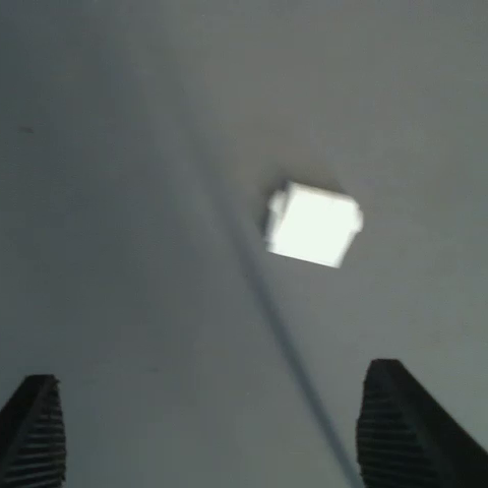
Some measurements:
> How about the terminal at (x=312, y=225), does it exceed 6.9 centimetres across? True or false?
False.
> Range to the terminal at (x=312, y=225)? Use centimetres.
21.7
